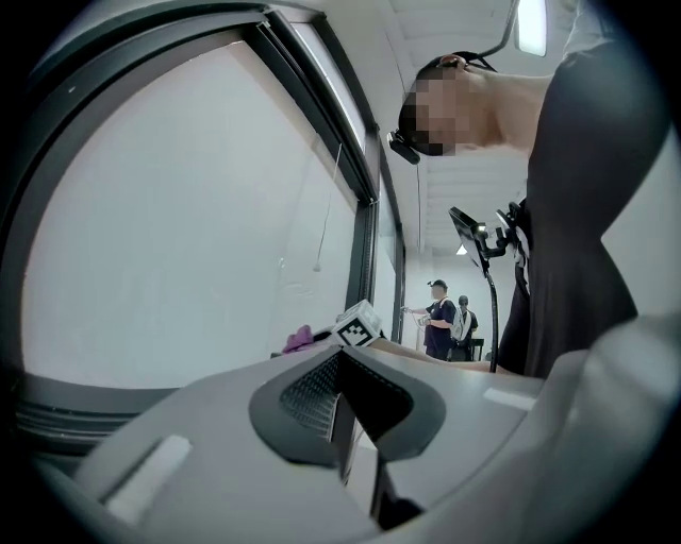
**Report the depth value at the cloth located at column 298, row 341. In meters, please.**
about 0.340 meters

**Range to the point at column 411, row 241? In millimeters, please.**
about 3788 millimeters

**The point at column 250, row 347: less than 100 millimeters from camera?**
no

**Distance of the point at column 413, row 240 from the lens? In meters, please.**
about 3.714 meters

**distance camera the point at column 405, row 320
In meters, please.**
about 3.370 meters

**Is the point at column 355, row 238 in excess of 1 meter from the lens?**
no

